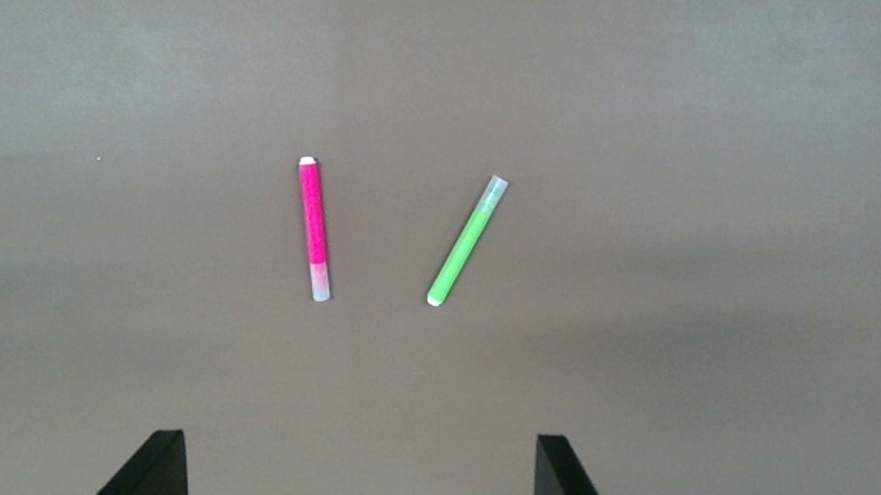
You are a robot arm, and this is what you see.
Depth to the pink pen at (308, 165), please. No need to be exact. Spell it out. fifty-three centimetres
In the end effector's frame, where vertically is the pink pen at (308, 165) compared with the gripper's line of pointing? No need to be exact. Spell it out. eight centimetres up
Please state the horizontal and vertical adjustment that aligns the gripper's axis with the light green pen at (483, 211). No need to be exact. Spell it out. eight centimetres right, four centimetres up
Along the approach vector, what's the offset from the TCP to the light green pen at (483, 211)? No need to be exact. Spell it out. thirty-eight centimetres
Tell me which way, left or right, the TCP should go for the pink pen at (308, 165). left
